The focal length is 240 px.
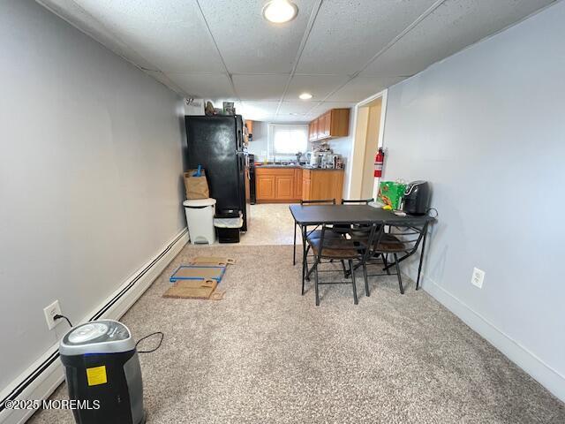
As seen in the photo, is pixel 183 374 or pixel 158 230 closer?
pixel 183 374

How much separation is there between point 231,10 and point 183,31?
411 millimetres

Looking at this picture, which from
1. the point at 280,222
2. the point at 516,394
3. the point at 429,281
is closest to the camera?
the point at 516,394

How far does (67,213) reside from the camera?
4.47ft

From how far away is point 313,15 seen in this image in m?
1.32

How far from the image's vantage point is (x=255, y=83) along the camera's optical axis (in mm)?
2605

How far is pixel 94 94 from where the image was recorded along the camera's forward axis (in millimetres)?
1597

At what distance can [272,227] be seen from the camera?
13.2ft

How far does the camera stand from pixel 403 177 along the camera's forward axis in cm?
252

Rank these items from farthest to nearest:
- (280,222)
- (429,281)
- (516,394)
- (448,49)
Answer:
(280,222) → (429,281) → (448,49) → (516,394)

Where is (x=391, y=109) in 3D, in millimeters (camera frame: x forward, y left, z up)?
(2730, -1265, 1183)

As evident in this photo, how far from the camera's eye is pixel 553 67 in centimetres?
125

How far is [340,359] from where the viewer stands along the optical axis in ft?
4.75

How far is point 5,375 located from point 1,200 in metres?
0.77

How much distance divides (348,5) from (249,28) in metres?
0.59

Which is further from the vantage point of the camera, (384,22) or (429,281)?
(429,281)

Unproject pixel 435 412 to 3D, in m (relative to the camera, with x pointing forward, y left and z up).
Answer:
(1.15, -0.75, -0.98)

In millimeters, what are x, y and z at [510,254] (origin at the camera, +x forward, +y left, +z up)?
(1477, -1431, -269)

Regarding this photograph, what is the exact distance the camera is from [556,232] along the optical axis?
1254mm

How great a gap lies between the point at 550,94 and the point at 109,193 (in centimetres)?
278

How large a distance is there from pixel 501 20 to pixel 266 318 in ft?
7.90

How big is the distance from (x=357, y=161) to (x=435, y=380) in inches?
132

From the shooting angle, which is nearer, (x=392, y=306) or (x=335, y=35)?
(x=335, y=35)
